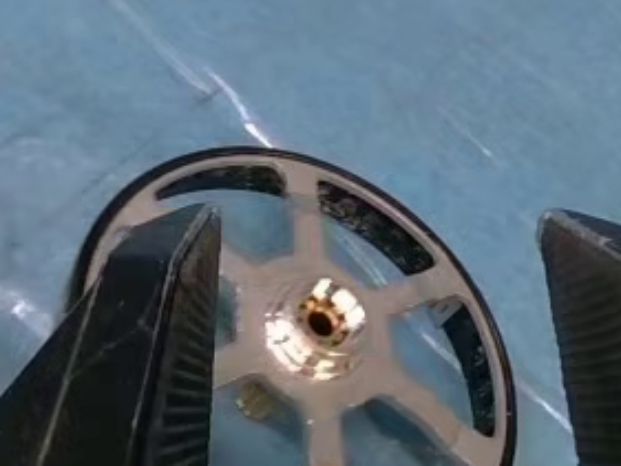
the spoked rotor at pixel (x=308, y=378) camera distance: 15.2 cm
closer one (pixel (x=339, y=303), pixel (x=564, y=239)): Pixel (x=564, y=239)
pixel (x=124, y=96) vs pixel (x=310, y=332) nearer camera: Pixel (x=310, y=332)
